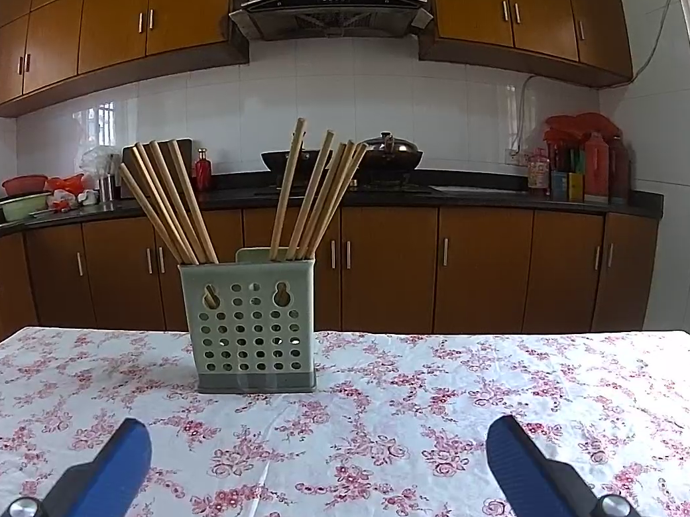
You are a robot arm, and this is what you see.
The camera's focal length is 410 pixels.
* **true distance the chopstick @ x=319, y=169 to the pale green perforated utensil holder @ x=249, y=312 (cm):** 15
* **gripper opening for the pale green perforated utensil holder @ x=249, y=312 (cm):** 12
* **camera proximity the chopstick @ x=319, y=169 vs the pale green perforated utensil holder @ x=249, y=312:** chopstick
